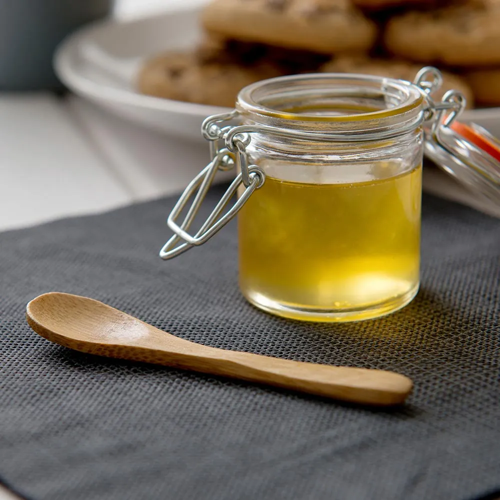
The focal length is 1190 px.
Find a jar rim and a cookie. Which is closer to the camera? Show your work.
Jar rim: at (313, 80), depth ≈ 33.2 cm
Cookie: at (396, 73), depth ≈ 42.6 cm
Comparison: 33.2 < 42.6
Closer: jar rim
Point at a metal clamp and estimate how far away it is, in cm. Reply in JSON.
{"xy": [204, 184], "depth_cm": 31.5}
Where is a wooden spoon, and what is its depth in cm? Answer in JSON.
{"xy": [188, 355], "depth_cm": 28.8}
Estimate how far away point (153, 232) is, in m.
0.377
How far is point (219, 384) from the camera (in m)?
0.285
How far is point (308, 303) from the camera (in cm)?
31.2
